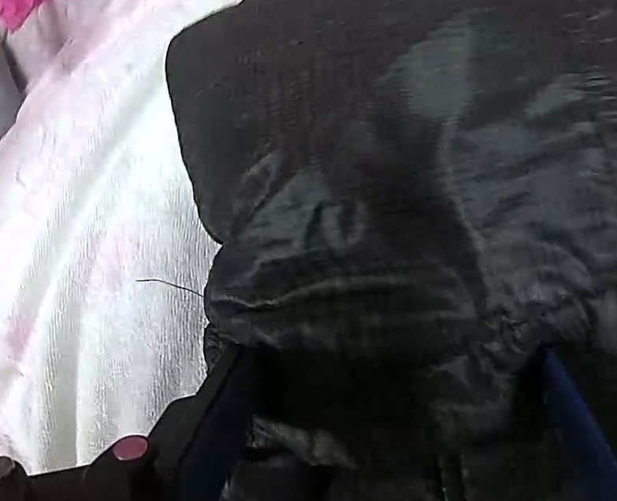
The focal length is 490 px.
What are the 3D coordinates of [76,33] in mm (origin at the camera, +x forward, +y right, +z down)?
(389, -229, -197)

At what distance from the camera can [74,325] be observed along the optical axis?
20.5 centimetres

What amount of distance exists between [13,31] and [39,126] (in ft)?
0.266

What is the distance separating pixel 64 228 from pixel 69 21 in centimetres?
27.4

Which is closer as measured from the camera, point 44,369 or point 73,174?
point 44,369

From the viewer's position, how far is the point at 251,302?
0.114 meters

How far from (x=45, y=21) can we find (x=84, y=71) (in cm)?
12.9

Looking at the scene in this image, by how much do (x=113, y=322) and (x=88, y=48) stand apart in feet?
0.983

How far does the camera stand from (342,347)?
10.9 cm

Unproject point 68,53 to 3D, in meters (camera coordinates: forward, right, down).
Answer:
(0.392, -0.236, -0.178)

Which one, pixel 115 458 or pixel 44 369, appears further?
pixel 44 369

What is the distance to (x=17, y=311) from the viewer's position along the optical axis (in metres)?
0.232

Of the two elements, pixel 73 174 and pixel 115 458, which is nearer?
pixel 115 458

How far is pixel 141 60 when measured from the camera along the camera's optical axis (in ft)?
0.971

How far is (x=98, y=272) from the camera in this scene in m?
0.213

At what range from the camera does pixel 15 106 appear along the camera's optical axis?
15.92 inches

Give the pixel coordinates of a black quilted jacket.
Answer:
(595, 125)

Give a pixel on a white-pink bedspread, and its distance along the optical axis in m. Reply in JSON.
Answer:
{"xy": [66, 236], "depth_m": 0.235}

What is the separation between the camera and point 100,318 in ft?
0.656
